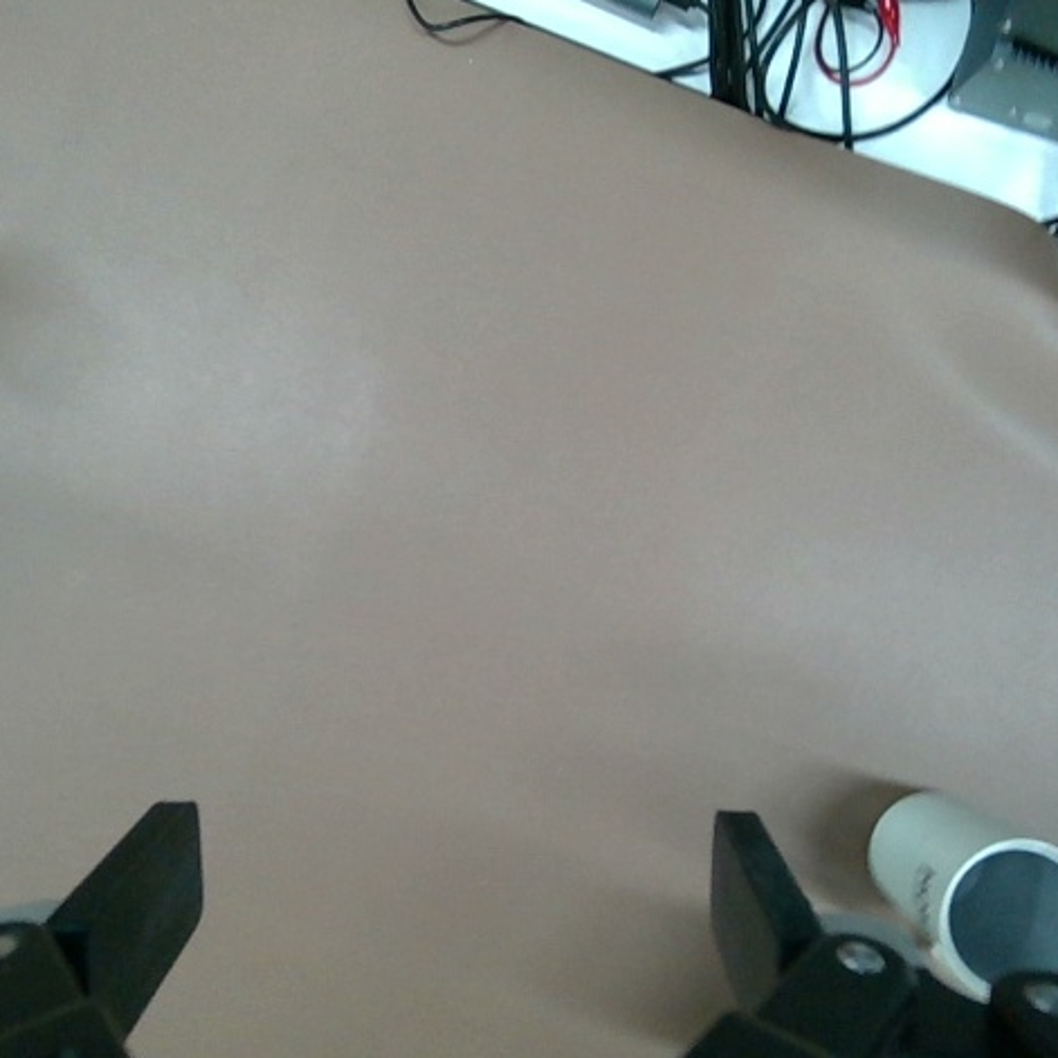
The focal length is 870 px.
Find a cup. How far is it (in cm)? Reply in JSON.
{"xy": [1002, 906], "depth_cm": 47.7}
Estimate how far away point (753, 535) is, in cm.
54.5
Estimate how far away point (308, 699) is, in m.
0.542
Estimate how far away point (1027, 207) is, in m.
0.544
